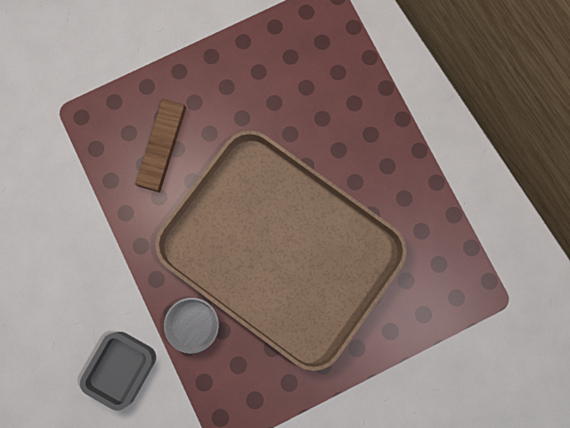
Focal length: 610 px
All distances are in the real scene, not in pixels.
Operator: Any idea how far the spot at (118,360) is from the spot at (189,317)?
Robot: 10.6 cm.
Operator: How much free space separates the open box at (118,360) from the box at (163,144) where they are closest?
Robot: 19.2 cm.
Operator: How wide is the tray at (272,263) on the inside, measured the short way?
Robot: 20.5 cm.
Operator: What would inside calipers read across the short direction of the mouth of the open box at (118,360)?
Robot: 5.5 cm.
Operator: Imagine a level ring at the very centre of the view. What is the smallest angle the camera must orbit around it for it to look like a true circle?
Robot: 8 degrees.
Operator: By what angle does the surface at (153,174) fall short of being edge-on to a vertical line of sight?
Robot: 90 degrees.
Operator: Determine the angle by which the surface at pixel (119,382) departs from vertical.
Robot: 90 degrees.
